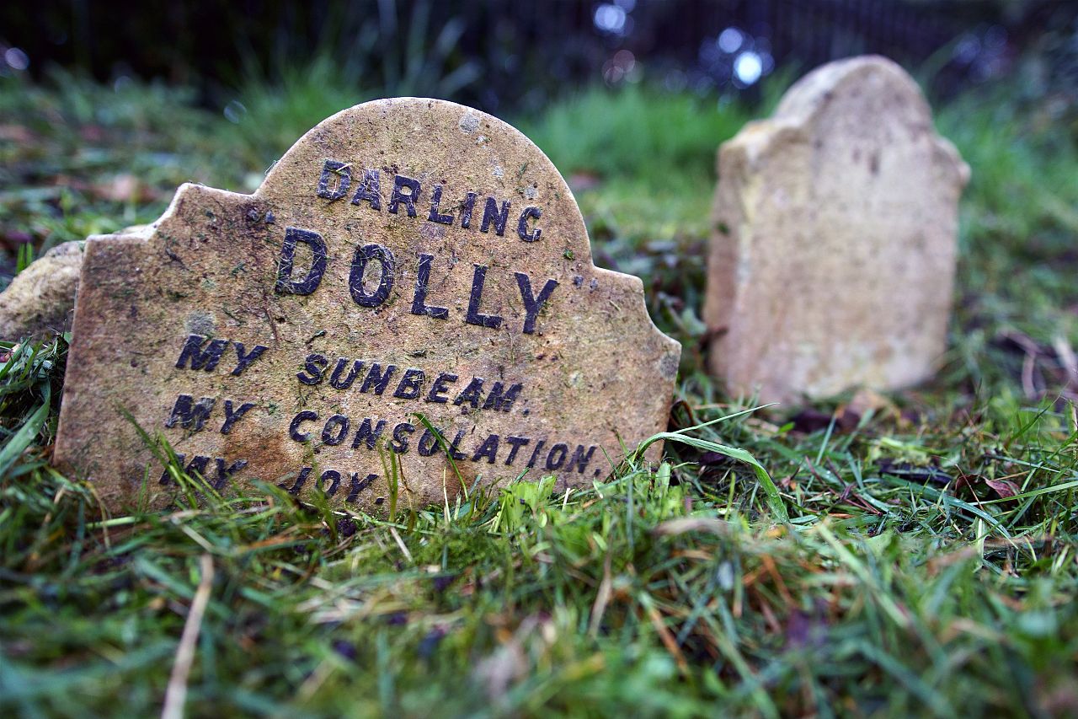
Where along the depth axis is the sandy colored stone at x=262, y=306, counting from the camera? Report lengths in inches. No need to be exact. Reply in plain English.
The sandy colored stone at x=262, y=306 lies at roughly 18in from the camera.

